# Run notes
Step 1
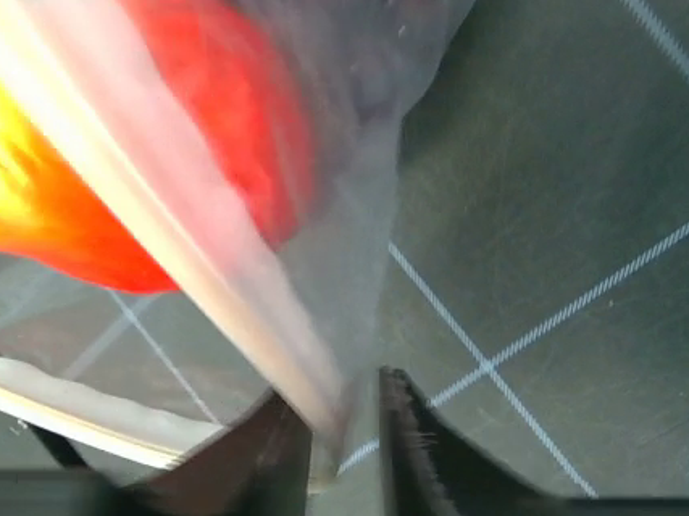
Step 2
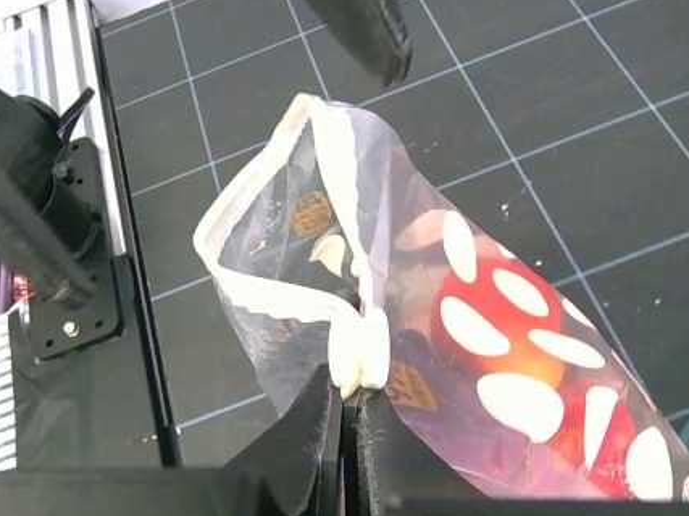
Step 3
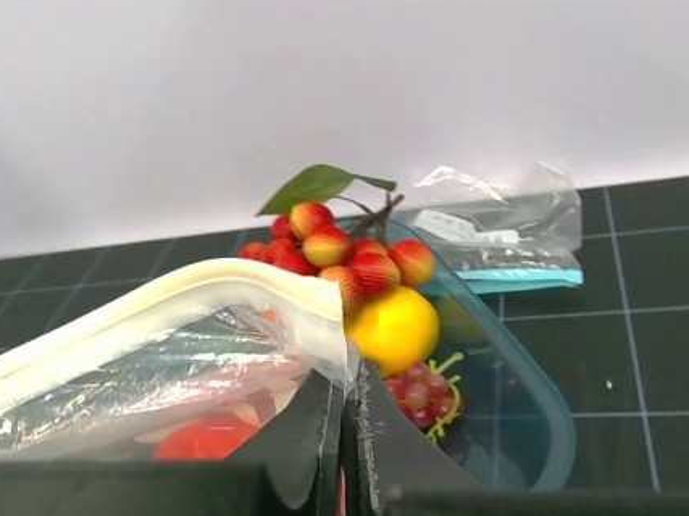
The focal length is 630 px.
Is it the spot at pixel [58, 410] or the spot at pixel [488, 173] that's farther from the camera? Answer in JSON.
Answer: {"answer": "spot at pixel [488, 173]"}
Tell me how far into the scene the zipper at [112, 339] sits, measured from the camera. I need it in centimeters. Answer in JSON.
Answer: {"answer_cm": 15.4}
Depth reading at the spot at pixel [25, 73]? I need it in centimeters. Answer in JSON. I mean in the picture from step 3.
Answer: {"answer_cm": 75.3}
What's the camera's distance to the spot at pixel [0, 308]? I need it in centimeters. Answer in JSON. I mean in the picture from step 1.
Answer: {"answer_cm": 28.9}
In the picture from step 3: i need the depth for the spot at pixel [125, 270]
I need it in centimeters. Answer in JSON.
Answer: {"answer_cm": 80.4}
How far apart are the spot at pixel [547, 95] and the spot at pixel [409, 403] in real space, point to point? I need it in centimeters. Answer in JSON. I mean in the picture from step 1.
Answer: {"answer_cm": 13.7}
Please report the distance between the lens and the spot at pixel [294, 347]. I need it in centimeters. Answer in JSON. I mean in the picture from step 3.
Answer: {"answer_cm": 14.1}
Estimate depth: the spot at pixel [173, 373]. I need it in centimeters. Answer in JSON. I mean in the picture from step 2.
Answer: {"answer_cm": 44.2}
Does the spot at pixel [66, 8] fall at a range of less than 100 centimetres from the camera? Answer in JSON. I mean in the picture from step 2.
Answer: {"answer": true}
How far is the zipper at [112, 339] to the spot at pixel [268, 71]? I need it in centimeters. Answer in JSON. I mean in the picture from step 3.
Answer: {"answer_cm": 58.0}
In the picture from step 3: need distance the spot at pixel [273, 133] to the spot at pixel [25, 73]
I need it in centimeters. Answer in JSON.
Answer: {"answer_cm": 30.0}
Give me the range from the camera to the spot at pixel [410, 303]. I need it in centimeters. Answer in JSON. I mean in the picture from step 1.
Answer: {"answer_cm": 23.1}
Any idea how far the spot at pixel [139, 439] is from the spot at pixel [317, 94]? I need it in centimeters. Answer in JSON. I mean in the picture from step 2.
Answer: {"answer_cm": 30.8}
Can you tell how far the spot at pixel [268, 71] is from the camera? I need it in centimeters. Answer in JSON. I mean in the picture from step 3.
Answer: {"answer_cm": 69.1}
